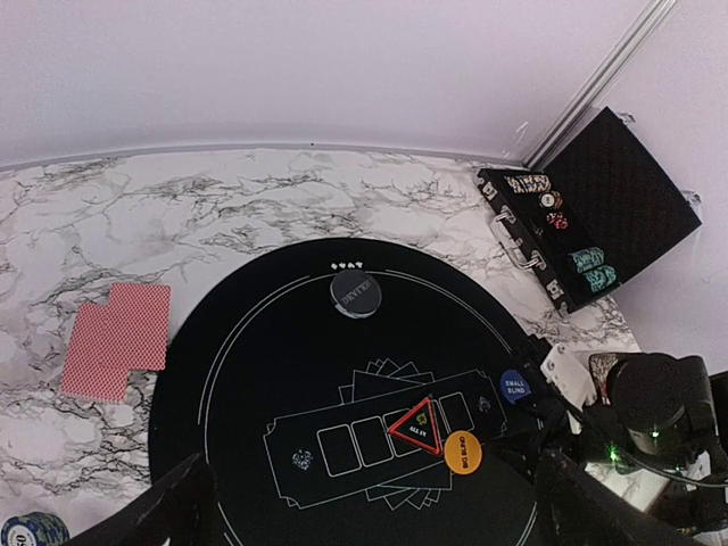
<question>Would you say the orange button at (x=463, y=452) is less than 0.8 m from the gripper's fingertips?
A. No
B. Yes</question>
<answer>B</answer>
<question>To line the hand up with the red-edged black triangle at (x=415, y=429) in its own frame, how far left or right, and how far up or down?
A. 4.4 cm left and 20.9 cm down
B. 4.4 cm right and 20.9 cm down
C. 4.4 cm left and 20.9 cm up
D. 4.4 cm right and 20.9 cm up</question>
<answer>B</answer>
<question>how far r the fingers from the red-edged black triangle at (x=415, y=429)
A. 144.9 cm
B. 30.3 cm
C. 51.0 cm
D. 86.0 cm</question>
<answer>B</answer>
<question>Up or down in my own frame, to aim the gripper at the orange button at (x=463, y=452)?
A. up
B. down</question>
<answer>B</answer>
